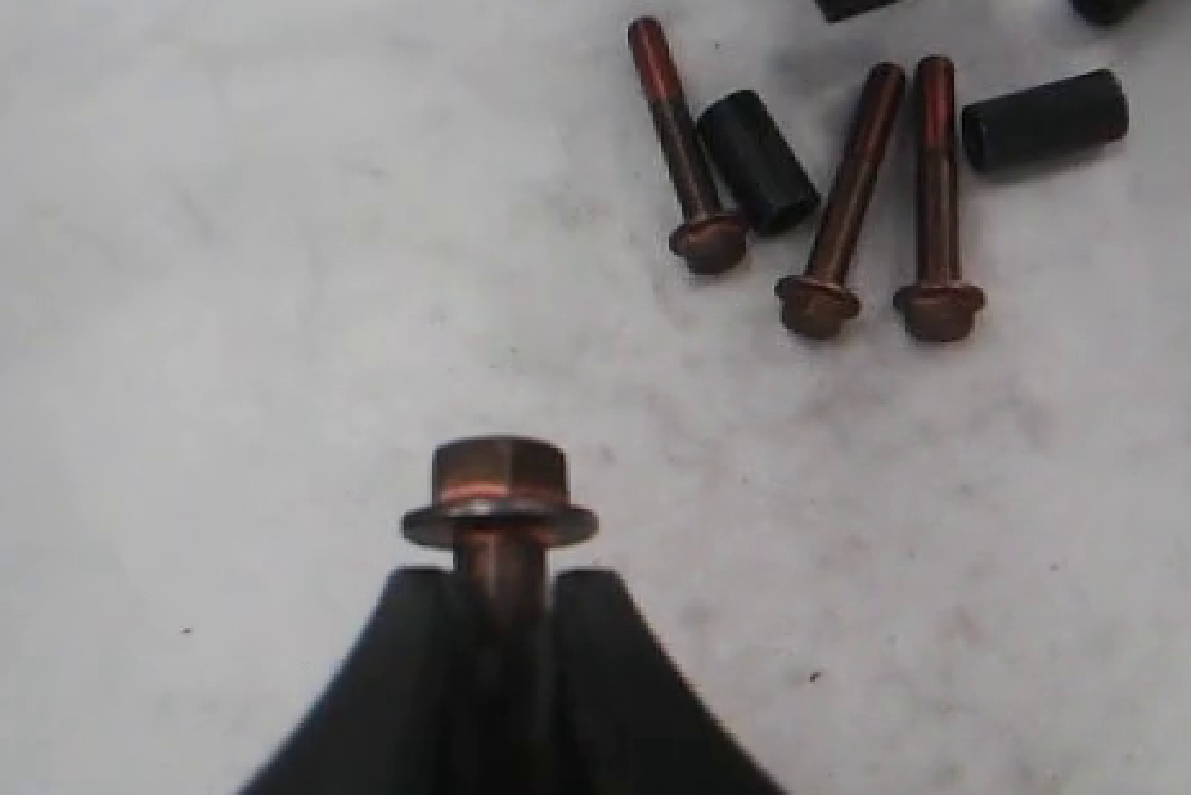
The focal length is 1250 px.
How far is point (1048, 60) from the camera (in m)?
0.320
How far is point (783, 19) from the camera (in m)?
0.336
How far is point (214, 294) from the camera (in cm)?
34.3
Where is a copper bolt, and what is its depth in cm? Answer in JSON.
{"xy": [940, 310], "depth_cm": 29.4}
